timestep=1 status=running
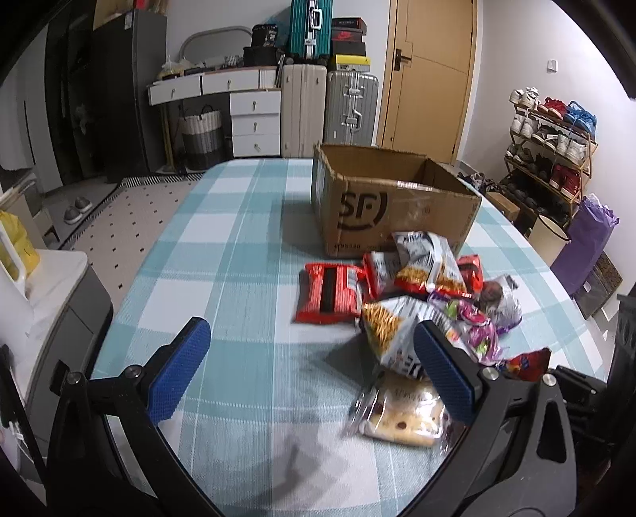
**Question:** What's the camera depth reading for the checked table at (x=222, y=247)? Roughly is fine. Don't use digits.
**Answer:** three hundred seventy-two millimetres

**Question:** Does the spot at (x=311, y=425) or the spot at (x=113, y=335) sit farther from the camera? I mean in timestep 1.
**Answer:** the spot at (x=113, y=335)

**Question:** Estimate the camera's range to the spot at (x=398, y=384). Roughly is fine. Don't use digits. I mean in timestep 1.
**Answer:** one hundred eighty-five millimetres

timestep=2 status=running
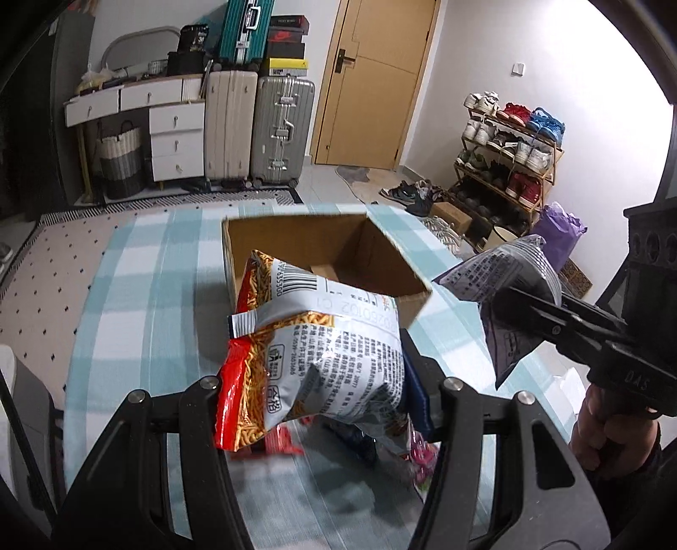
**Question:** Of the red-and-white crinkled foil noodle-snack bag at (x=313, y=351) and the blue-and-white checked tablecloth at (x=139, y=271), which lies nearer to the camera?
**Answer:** the red-and-white crinkled foil noodle-snack bag

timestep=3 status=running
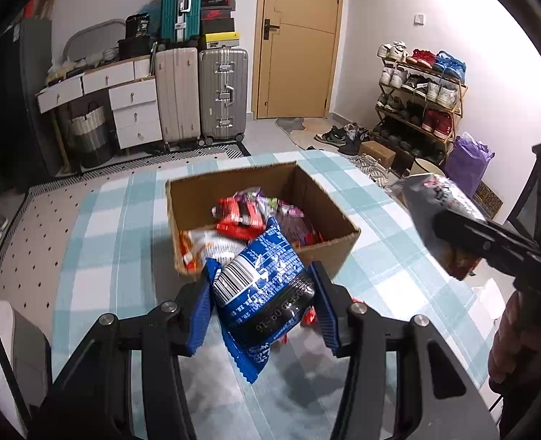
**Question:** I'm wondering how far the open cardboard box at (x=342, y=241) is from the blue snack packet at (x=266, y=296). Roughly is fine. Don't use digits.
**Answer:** one hundred ninety-two millimetres

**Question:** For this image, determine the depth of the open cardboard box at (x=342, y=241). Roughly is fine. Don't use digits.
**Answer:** two hundred sixty-five millimetres

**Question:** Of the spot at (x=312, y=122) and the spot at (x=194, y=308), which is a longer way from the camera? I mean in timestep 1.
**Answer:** the spot at (x=312, y=122)

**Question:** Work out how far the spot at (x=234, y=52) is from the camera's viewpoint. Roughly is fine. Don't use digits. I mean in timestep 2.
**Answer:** one thousand two hundred three millimetres

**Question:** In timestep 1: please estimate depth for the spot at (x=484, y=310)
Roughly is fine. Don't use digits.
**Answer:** two hundred forty-nine millimetres

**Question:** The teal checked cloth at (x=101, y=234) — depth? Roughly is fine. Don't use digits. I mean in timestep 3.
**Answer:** three hundred seventy-two millimetres

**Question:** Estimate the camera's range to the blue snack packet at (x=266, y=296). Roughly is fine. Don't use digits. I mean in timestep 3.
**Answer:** ninety-six millimetres

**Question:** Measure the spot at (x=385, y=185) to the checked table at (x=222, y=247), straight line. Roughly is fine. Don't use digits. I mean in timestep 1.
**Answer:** two hundred fifty-eight millimetres

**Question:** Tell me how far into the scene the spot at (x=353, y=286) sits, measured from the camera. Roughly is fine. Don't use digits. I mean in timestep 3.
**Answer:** three hundred thirty-nine millimetres

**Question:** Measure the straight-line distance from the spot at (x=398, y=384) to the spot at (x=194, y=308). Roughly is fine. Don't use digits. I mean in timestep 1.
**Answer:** two hundred forty-seven millimetres

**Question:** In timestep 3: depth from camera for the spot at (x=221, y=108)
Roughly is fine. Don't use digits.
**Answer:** one thousand six hundred sixty-five millimetres

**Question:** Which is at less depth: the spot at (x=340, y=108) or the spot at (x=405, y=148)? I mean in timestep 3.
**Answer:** the spot at (x=405, y=148)

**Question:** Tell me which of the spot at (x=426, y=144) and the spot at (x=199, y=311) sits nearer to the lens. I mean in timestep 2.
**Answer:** the spot at (x=199, y=311)

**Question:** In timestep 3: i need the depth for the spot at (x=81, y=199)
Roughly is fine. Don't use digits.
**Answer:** one thousand one hundred ninety-eight millimetres

